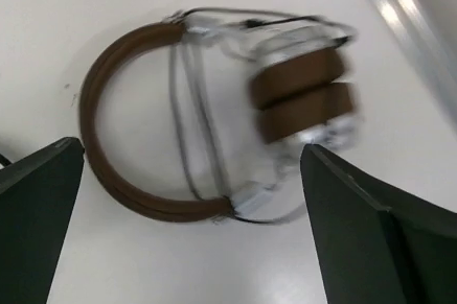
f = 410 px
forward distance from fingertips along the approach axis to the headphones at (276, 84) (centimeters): 11.0
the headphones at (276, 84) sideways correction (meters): 0.054 to the right
